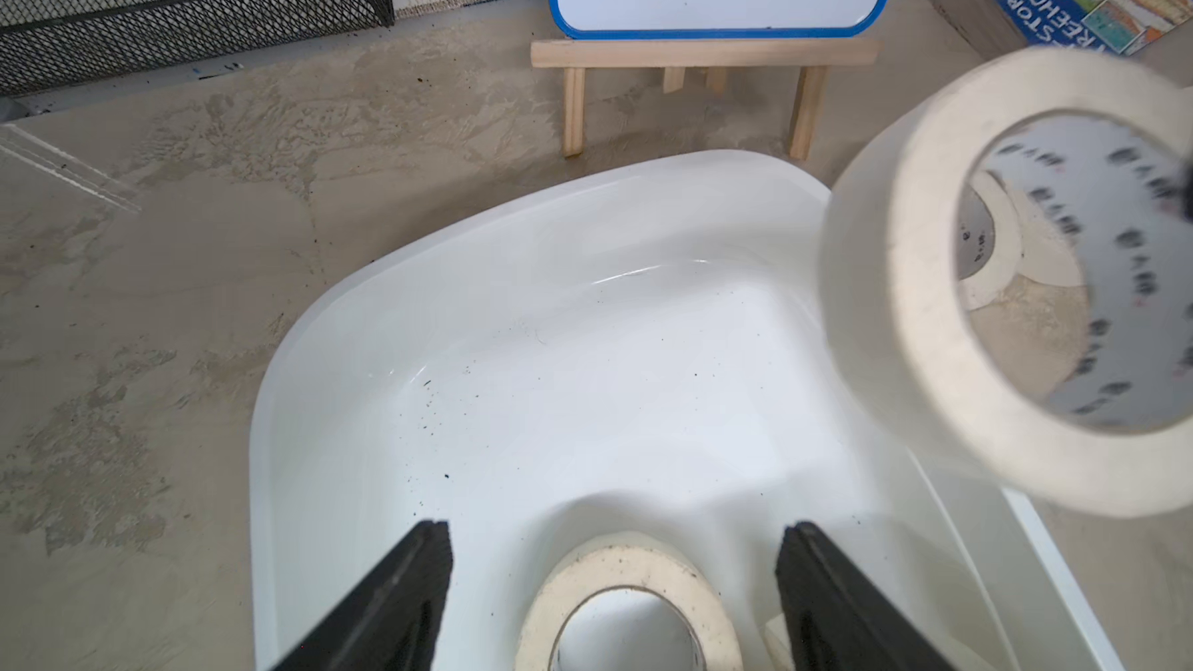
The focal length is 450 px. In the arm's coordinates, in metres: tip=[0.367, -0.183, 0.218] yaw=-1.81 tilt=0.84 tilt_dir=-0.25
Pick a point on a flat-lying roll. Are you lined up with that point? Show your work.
Flat-lying roll: at (622, 566)
Going straight down, the gripper lands at: (617, 498)
Gap right in the picture: about 0.002 m
Gap up in the picture: about -0.029 m
Picture right, in the arm's axes = (cos(yaw), sin(yaw)) = (cos(-1.81), sin(-1.81)) = (-0.237, -0.972)
Picture up, in the arm's axes = (-sin(yaw), cos(yaw)) = (0.972, -0.237)
Move = gap right * picture right + gap up * picture up = 0.002 * (-0.237, -0.972) + (-0.029) * (0.972, -0.237) = (-0.029, 0.005) m
New position = tip + move = (0.367, -0.183) + (-0.029, 0.005) = (0.338, -0.178) m
Distance to move = sqrt((-0.029)^2 + 0.005^2) = 0.029 m
Lined up (within 0.02 m)? 0.029 >= 0.02, so no
